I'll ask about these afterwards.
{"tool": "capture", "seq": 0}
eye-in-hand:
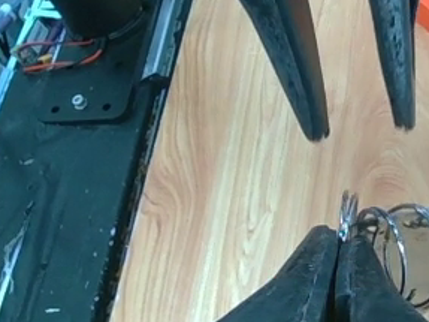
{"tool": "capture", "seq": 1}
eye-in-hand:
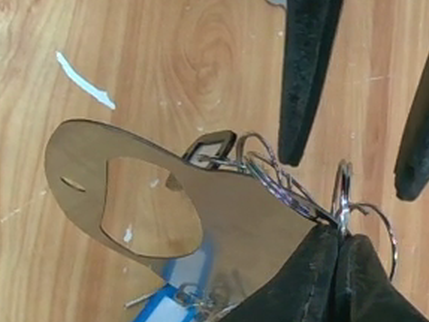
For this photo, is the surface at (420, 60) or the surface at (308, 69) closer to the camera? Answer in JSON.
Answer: {"estimate": "surface at (308, 69)"}
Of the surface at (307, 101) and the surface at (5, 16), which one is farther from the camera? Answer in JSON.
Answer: {"estimate": "surface at (5, 16)"}
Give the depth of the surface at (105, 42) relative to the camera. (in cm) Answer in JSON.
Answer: {"estimate_cm": 31.5}
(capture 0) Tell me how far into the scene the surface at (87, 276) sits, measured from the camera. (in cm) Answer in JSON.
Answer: {"estimate_cm": 43.6}
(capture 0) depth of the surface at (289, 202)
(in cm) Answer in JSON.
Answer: {"estimate_cm": 41.7}
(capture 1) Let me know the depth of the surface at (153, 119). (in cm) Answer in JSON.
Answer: {"estimate_cm": 31.9}
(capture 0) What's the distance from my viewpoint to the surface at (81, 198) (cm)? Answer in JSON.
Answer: {"estimate_cm": 46.9}
